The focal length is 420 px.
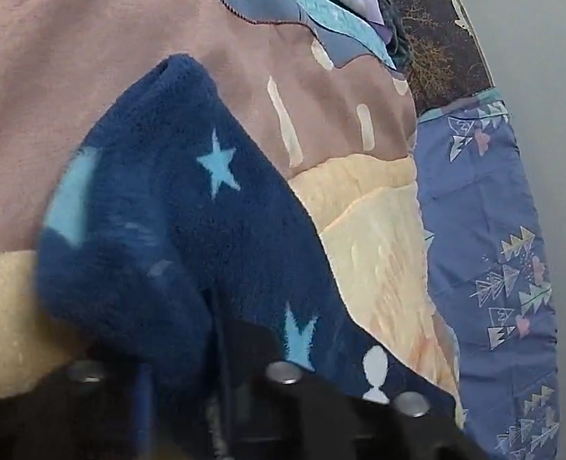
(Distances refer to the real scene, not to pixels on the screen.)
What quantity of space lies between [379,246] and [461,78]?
996mm

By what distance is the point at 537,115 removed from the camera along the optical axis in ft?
3.92

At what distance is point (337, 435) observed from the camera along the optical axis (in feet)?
0.22

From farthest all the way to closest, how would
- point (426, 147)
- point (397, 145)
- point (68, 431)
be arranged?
point (426, 147), point (397, 145), point (68, 431)

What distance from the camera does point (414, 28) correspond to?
110.6 cm

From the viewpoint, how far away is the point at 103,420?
67 mm

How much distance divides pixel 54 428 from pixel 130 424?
0.046ft

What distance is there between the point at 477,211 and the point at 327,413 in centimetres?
121.9

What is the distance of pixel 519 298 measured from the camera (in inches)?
46.45

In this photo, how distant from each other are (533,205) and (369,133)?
981 millimetres

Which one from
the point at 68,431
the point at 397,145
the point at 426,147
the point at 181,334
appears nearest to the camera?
the point at 68,431

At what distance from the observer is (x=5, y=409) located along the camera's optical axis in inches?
2.40

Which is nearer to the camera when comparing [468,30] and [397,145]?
[397,145]

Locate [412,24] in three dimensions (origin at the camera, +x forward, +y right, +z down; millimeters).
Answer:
(1105, 411, -578)

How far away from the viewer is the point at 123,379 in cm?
7.8

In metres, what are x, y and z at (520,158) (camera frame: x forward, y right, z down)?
(1.164, 0.759, -0.194)

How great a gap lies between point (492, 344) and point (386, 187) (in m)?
0.96

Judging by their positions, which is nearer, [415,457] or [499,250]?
[415,457]

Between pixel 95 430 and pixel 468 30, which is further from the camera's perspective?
pixel 468 30

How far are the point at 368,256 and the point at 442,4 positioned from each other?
1.13m

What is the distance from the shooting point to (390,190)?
1.705 feet

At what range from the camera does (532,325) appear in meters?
1.19

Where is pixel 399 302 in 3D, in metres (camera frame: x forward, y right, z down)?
(0.364, 0.105, 0.064)
